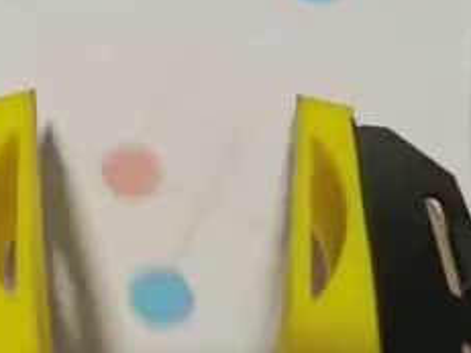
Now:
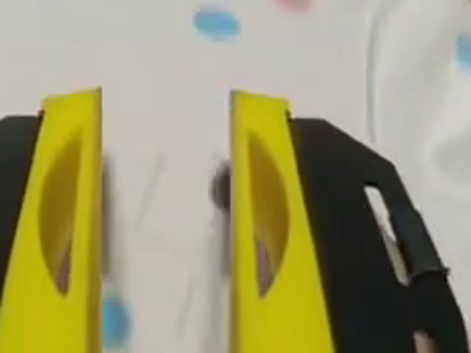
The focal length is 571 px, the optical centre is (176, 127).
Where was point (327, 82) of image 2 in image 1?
[431, 60]
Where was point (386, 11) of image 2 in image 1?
out of view
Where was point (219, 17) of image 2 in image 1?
out of view
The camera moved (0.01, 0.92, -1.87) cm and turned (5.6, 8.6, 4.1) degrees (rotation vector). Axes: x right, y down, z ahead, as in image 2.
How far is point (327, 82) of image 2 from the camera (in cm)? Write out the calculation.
Match in image 1: (431, 60)
Lens distortion: too large to triangulate
Depth by eye ≈ 26.6 cm
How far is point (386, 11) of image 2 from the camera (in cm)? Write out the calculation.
Match in image 1: out of view, so can't triangulate
Depth by eye ≈ 28.3 cm
